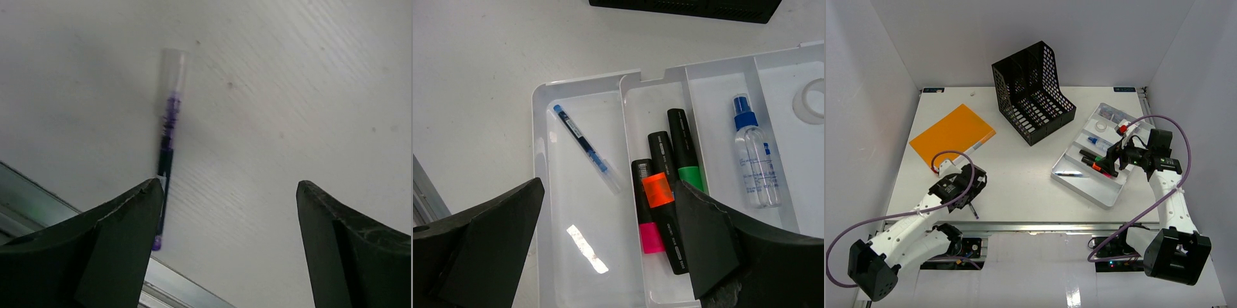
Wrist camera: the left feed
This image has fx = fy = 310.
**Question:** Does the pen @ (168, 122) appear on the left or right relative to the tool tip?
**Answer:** left

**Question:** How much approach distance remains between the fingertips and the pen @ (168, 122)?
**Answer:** approx. 61 mm

